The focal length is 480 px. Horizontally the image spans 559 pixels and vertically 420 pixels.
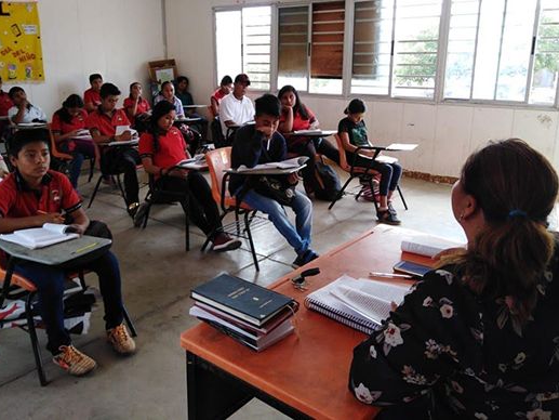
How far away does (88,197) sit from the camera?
17.7 ft

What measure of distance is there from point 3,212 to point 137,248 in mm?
1714

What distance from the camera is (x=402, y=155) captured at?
259 inches

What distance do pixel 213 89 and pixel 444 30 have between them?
415 cm

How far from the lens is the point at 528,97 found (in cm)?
546

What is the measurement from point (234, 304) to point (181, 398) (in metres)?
1.08

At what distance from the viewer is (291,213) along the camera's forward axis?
15.7 ft

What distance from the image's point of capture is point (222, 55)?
8.35 m

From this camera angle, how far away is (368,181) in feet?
16.5

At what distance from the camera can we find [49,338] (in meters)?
2.24

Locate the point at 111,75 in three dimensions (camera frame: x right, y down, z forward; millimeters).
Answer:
(-2765, -2221, 7845)

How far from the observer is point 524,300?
90cm

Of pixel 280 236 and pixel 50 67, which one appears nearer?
pixel 280 236

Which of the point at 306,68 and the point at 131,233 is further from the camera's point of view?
the point at 306,68

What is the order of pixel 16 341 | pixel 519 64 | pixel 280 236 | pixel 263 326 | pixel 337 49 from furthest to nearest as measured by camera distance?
pixel 337 49
pixel 519 64
pixel 280 236
pixel 16 341
pixel 263 326

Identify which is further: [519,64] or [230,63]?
[230,63]

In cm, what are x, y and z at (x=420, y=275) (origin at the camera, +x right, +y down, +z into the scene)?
(47, 22, 163)

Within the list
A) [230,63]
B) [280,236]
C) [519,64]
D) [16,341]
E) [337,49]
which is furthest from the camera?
[230,63]

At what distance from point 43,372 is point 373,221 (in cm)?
323

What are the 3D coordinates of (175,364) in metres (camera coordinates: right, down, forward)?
(-0.52, 0.77, 2.37)

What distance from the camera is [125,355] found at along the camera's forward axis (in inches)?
95.3

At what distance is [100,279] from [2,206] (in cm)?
57

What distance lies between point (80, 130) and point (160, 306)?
11.3 feet
